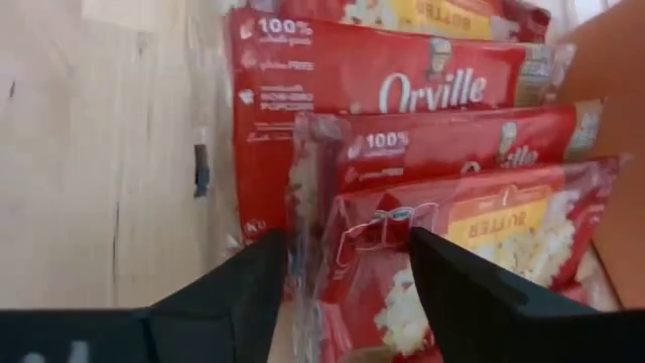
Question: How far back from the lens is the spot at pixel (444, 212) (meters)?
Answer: Its depth is about 0.112 m.

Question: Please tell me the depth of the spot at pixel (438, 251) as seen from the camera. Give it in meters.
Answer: Looks like 0.086 m.

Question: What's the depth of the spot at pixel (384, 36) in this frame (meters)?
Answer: It's 0.113 m away.

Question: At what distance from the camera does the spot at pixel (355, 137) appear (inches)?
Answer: The camera is 3.8 in from the spot at pixel (355, 137).

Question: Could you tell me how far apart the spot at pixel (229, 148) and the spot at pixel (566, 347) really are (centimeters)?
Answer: They're about 11.5 cm apart.

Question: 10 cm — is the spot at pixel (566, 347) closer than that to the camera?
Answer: Yes

